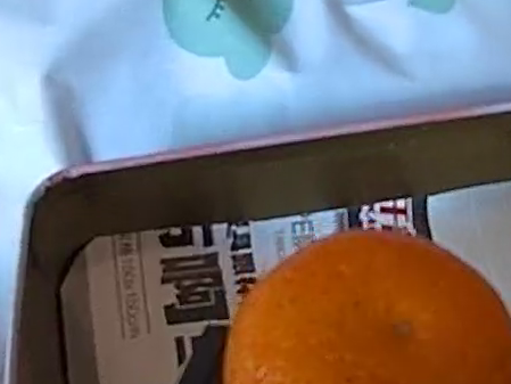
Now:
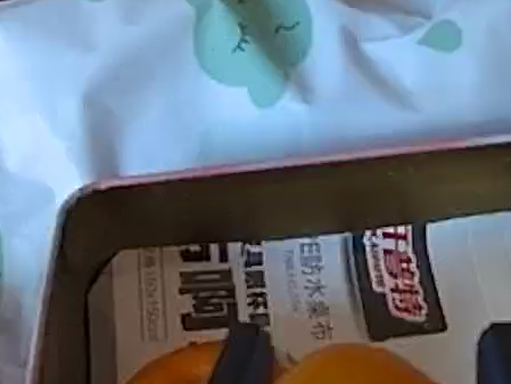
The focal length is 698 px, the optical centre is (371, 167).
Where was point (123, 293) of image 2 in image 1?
[99, 285]
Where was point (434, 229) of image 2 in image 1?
[435, 202]
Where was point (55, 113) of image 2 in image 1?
[15, 96]
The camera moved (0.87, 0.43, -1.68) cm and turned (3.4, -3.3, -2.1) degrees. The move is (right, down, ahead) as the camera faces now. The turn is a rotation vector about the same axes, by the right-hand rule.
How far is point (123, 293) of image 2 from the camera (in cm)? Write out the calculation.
Match in image 1: (99, 285)
Lens distortion: too large to triangulate
Estimated depth ~ 18.8 cm
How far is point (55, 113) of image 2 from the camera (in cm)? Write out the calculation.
Match in image 1: (15, 96)
Lens distortion: too large to triangulate
Estimated depth ~ 19.6 cm
